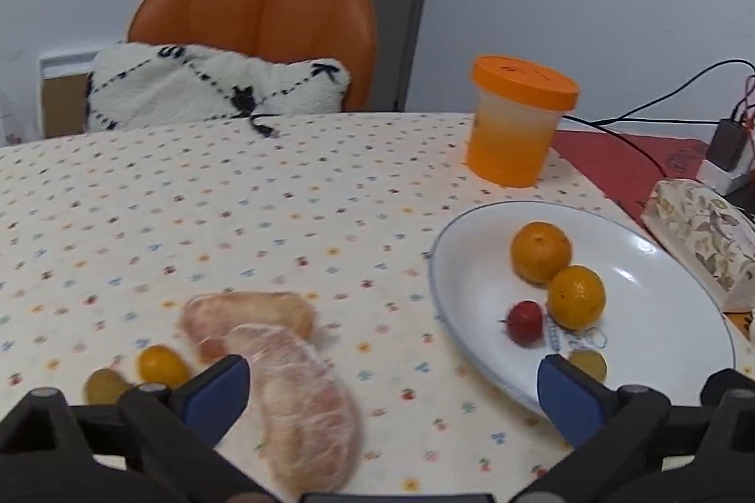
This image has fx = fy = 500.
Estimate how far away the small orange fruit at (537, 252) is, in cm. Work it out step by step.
Actual span: about 4.2 cm
Opposite edges: (515, 272), (561, 231)
Span in the image = sqrt((561 - 515)^2 + (272 - 231)^2) = 62 px
Depth = focal length * actual span / span in the image = 500 * 4.2 / 62 = 33.9 cm
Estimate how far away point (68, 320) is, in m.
0.242
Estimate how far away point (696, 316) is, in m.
0.293
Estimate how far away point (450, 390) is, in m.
0.256
